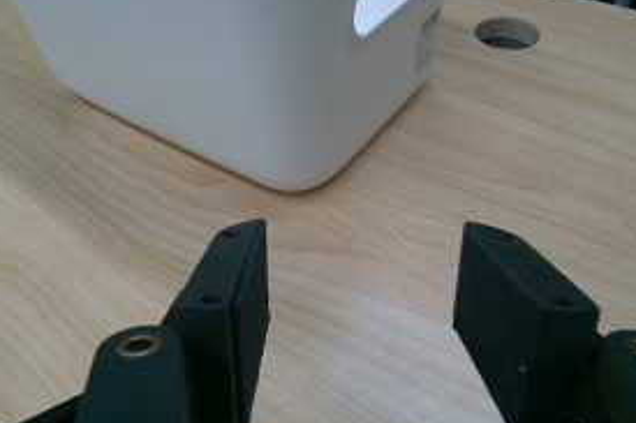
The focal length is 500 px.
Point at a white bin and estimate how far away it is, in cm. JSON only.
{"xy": [260, 63], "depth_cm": 22.1}
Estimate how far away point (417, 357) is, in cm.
22.9
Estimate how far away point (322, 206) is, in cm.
28.9
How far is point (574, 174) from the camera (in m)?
0.296
